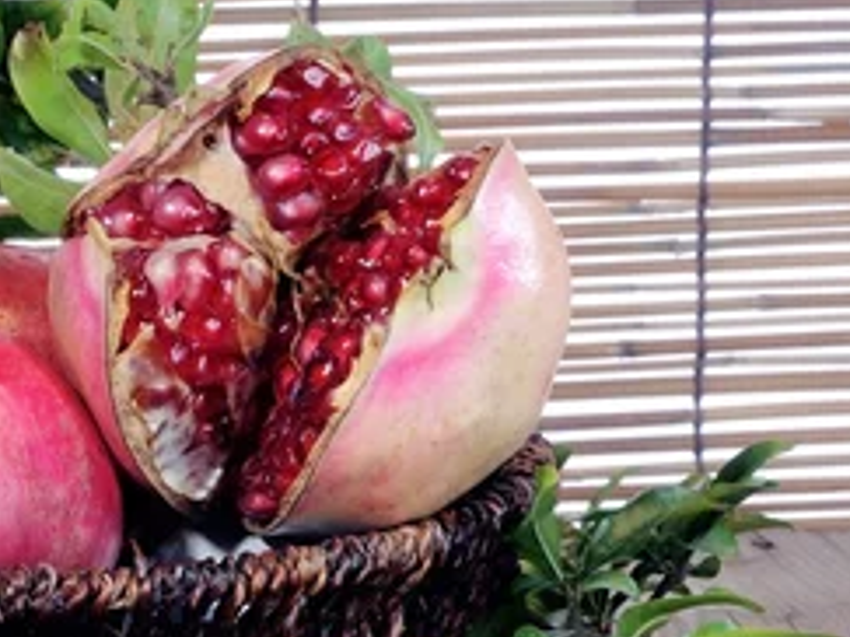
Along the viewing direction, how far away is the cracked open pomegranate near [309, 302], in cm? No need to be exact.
88 centimetres

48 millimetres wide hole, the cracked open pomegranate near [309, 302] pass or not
no

